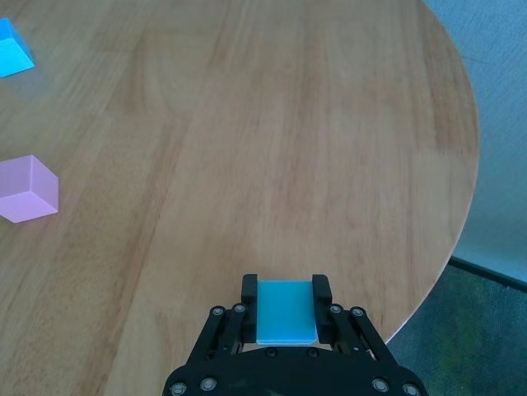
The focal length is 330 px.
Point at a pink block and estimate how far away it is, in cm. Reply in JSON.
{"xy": [28, 185], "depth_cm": 20.3}
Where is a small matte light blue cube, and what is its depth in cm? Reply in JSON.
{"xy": [15, 55], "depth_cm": 28.3}
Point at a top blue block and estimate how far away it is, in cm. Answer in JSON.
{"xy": [284, 303], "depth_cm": 16.0}
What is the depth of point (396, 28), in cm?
31.5
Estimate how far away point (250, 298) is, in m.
0.15
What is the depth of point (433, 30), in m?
0.31
